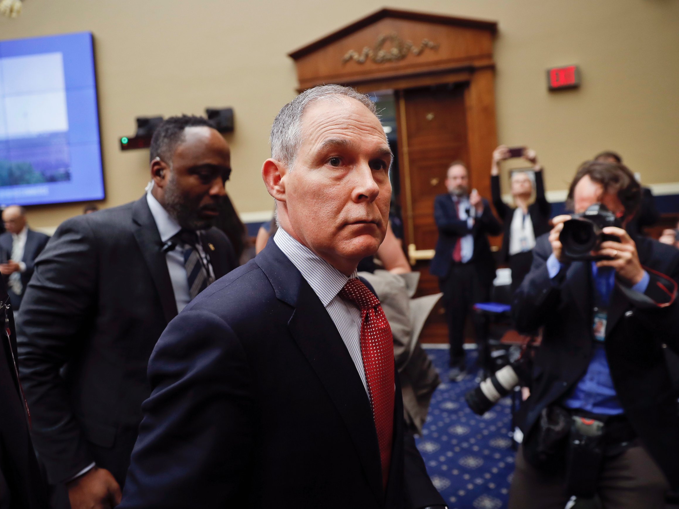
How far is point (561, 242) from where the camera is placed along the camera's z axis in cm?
169

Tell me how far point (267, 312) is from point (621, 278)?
4.13 ft

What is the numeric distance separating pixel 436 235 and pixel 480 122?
1.33 m

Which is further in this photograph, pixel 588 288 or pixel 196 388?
pixel 588 288

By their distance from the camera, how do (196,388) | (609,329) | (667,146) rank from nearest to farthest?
(196,388) → (609,329) → (667,146)

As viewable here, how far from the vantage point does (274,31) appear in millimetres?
6446

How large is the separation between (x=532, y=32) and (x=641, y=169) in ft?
6.07

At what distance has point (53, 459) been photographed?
136 cm

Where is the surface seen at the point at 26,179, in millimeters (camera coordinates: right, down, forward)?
(-4202, -1010, 7046)

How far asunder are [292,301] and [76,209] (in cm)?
705

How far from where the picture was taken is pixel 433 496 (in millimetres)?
1055

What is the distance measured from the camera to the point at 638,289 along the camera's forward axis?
166 cm

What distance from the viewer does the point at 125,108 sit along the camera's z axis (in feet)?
22.4

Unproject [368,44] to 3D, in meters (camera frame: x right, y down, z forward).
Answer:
(0.33, -2.38, 6.02)

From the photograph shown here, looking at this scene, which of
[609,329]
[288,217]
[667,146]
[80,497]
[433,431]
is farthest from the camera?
[667,146]

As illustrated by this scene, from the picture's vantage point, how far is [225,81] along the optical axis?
664cm

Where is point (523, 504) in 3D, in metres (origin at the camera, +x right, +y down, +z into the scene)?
(0.62, 0.85, 1.81)

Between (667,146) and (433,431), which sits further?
(667,146)

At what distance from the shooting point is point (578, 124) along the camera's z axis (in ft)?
18.8

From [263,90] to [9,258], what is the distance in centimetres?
339

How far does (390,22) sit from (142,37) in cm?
320

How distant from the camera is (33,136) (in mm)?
6975

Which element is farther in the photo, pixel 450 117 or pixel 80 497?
pixel 450 117
